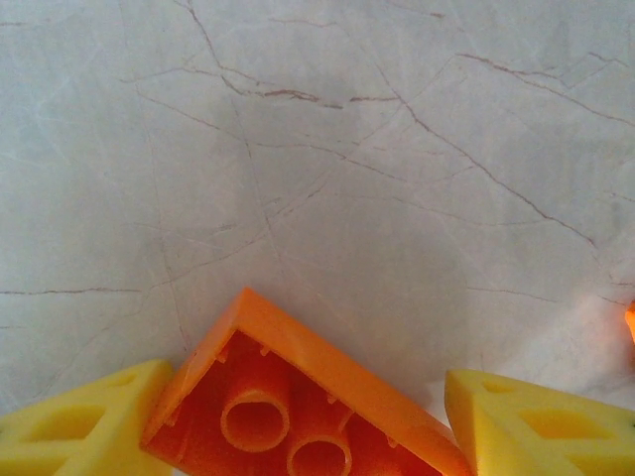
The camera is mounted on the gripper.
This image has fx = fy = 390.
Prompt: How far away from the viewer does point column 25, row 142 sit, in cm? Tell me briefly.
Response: It's 7.9 centimeters away.

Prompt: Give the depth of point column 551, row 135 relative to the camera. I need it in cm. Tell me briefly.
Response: Looks like 8.5 centimeters.

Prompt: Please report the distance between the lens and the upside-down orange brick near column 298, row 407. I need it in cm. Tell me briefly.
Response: About 8.3 centimeters from the camera.

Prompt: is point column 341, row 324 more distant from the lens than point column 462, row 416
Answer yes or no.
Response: Yes.

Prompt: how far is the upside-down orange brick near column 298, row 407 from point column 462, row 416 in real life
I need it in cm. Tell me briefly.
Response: About 3.4 centimeters, straight-line.

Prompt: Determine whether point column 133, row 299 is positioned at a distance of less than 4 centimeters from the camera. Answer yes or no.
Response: No.

